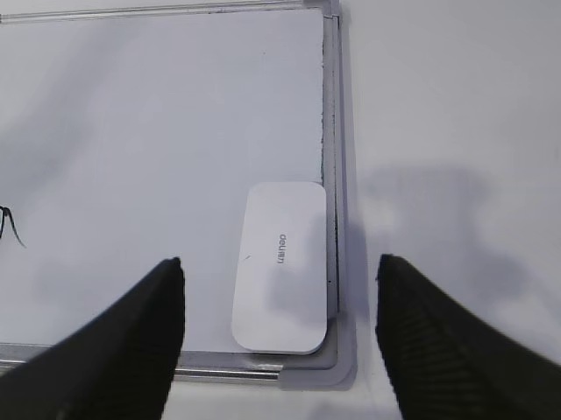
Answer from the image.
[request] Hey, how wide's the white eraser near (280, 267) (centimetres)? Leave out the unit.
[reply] 6.2
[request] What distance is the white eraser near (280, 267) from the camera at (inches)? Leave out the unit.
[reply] 11.8
